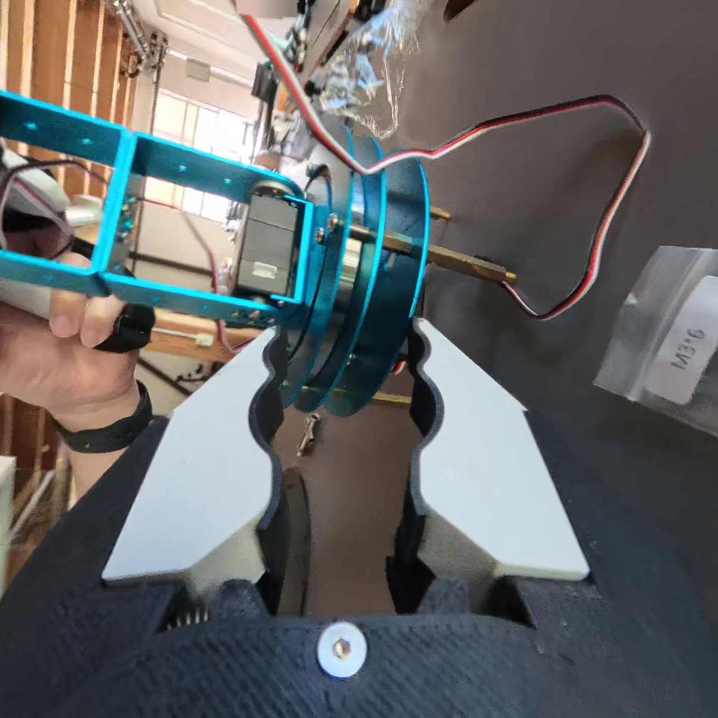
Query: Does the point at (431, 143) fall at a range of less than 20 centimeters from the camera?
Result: No.
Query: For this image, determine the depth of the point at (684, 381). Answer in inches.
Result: About 4.0 inches.
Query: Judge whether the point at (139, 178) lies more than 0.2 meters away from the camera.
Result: No.
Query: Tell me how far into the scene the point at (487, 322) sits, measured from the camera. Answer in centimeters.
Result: About 17.5 centimeters.
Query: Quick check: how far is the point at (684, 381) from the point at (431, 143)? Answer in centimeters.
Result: About 20.4 centimeters.
